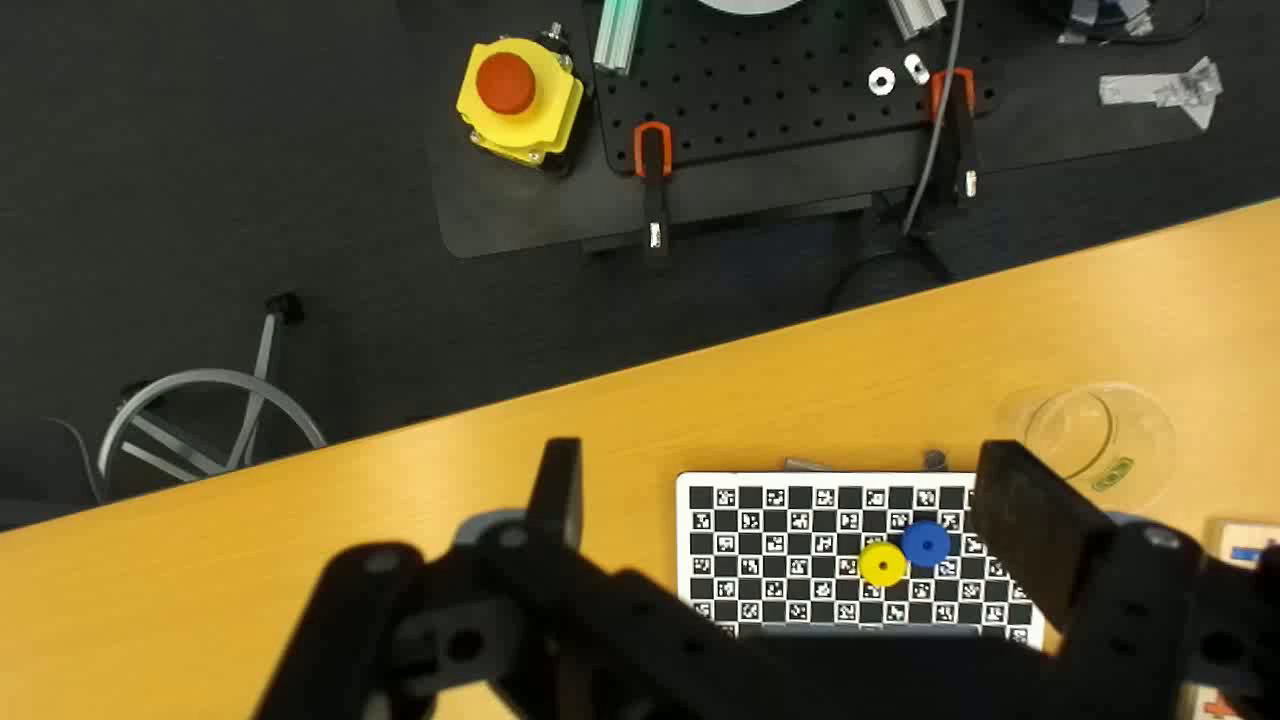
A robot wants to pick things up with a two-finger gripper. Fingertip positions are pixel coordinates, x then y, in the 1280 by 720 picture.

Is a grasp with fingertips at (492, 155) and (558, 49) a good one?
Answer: Yes

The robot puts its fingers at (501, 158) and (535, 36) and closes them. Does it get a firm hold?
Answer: Yes

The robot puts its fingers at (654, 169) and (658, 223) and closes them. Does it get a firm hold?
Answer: No

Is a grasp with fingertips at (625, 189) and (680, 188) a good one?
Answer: Yes

